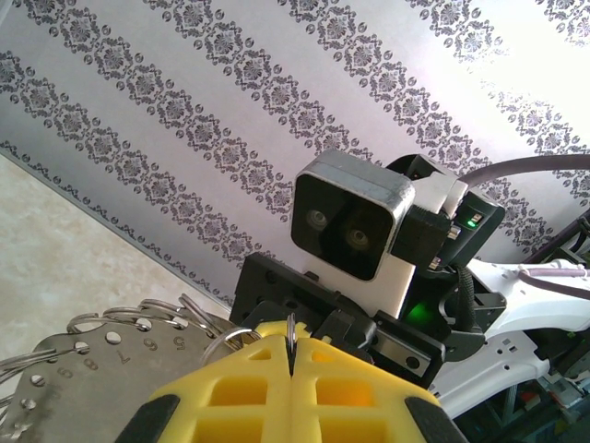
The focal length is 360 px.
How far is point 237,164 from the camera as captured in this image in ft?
2.117

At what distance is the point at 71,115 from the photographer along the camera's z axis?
0.607 metres

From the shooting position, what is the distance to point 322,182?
135mm

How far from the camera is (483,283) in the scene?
1.011 ft

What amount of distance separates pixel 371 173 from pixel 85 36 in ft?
2.021

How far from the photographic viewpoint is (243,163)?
2.116 feet

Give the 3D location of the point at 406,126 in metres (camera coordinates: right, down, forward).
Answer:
(0.204, -0.169, 0.628)

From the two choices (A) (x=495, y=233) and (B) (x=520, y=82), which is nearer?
(B) (x=520, y=82)

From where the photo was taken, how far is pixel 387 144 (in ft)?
2.098

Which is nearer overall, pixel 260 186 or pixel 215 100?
pixel 215 100

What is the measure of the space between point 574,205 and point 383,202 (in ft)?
2.530

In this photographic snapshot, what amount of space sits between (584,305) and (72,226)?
0.637m

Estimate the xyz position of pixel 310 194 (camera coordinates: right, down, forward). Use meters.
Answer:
(0.008, -0.012, 0.142)

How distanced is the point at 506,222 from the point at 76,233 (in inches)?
29.92

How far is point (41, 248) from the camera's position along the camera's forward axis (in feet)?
1.523

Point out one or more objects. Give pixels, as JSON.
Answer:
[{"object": "keyring", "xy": [83, 388]}]

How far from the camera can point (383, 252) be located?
138mm

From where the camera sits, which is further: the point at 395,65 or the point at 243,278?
the point at 395,65
